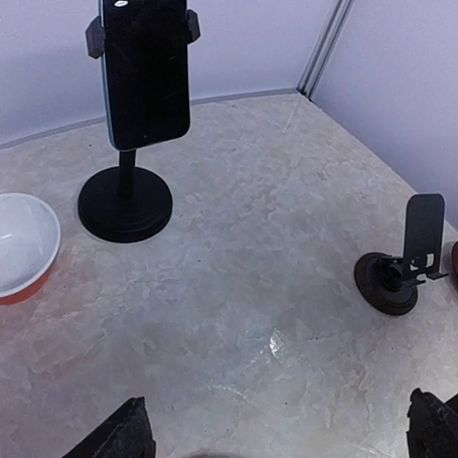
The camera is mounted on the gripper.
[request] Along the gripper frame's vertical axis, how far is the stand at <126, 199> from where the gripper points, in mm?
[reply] 36 millimeters down.
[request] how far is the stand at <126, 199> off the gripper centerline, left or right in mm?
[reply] 167 millimeters to the left.
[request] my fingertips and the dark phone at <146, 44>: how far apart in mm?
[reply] 252 millimeters.
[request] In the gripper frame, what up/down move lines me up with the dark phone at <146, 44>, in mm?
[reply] 119 millimeters up.
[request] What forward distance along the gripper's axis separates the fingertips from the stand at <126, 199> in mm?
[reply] 295 millimeters.
